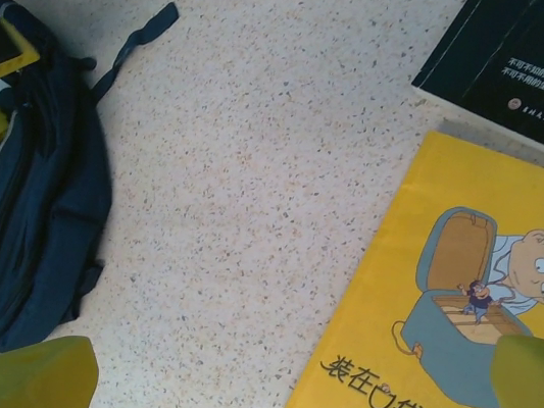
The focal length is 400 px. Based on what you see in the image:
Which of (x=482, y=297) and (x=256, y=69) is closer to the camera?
(x=482, y=297)

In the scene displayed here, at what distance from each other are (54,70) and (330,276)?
34.6 cm

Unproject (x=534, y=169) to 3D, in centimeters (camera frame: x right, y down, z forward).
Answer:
(13.8, -1.8, 20.3)

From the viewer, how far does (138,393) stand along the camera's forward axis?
34.1 centimetres

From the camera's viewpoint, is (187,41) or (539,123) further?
(187,41)

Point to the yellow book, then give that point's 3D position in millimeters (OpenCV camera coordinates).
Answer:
(468, 295), at (106, 49, 210)

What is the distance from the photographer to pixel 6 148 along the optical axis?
40.8cm

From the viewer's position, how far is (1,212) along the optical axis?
391mm

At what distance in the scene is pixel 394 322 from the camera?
228 millimetres

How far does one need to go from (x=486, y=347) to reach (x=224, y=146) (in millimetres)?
239

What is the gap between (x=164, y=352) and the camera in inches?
13.14

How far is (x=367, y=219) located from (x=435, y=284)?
2.40 inches

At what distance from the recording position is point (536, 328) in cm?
19.0

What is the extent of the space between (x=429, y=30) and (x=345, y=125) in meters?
0.083

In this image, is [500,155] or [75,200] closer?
[500,155]

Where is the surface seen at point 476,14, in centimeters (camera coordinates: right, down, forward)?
(12.2, -11.3, 23.4)

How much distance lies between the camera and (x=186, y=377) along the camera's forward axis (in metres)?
0.317

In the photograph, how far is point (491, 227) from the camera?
0.210 metres
